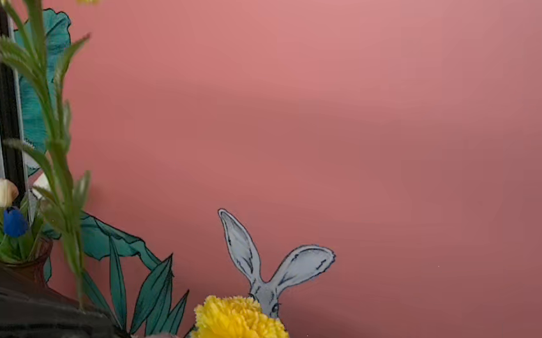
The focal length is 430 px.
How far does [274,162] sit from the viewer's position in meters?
0.615

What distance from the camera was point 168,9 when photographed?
23.30 inches

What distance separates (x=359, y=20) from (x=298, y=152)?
0.543 ft

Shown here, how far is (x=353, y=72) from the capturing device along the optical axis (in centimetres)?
55.1

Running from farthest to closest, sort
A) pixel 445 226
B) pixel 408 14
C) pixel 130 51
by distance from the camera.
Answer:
pixel 130 51
pixel 445 226
pixel 408 14

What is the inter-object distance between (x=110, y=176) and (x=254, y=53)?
13.02 inches

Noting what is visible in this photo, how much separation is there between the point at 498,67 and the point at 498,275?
0.210 meters

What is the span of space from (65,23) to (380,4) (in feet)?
1.552

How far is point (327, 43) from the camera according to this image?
0.549 metres

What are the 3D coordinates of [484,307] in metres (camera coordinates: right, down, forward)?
(0.220, 0.141, 0.588)

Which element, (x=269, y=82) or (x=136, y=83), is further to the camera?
(x=136, y=83)

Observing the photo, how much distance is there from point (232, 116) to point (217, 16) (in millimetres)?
129

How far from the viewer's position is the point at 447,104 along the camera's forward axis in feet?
1.753

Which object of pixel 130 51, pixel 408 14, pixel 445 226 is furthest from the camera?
pixel 130 51

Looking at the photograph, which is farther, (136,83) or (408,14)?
(136,83)

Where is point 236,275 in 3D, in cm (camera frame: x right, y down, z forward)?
(-5.9, 15.3, 69.0)

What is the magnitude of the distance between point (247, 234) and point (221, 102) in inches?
7.34

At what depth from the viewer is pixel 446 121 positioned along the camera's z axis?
0.539m

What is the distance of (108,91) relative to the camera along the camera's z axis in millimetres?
666

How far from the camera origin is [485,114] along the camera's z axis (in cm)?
52.8

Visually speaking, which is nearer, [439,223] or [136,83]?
[439,223]

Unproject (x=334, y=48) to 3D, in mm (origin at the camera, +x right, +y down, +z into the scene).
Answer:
(66, -133, 548)

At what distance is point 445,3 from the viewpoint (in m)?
0.505
